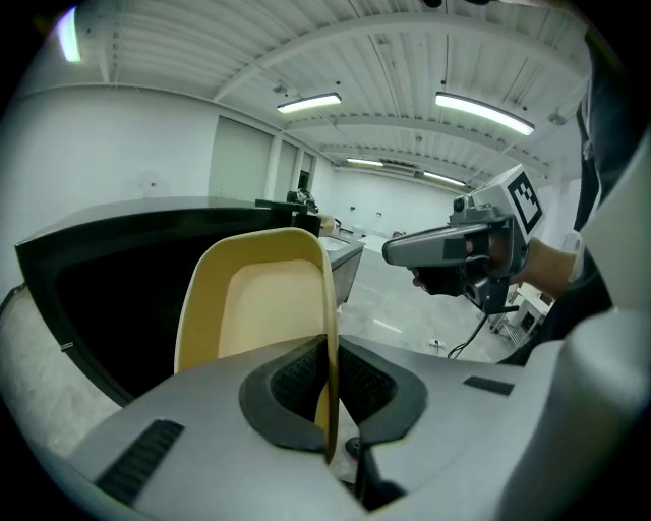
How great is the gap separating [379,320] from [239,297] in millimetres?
1747

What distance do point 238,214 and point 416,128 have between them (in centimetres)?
324.5

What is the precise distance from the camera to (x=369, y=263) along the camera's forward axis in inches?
86.06

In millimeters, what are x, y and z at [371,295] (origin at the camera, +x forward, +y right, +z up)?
(2067, 630, -494)

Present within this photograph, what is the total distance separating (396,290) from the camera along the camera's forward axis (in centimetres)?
231.3

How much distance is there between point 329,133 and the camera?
328.4cm

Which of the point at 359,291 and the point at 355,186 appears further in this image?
the point at 355,186

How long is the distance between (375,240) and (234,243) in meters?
2.832

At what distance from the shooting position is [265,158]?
3.390 meters

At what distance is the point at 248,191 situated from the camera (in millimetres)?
3381

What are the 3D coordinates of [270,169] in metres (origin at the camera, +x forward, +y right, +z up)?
(3.551, -1.482, 2.388)

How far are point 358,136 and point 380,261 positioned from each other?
130.31 inches

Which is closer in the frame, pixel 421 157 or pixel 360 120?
pixel 360 120

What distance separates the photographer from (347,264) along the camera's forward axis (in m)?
1.213

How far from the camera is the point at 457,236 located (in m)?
0.118

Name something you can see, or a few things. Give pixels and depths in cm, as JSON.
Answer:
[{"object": "container", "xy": [259, 304], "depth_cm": 13.7}]

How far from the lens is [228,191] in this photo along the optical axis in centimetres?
291.0

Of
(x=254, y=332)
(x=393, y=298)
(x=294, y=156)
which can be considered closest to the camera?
(x=254, y=332)
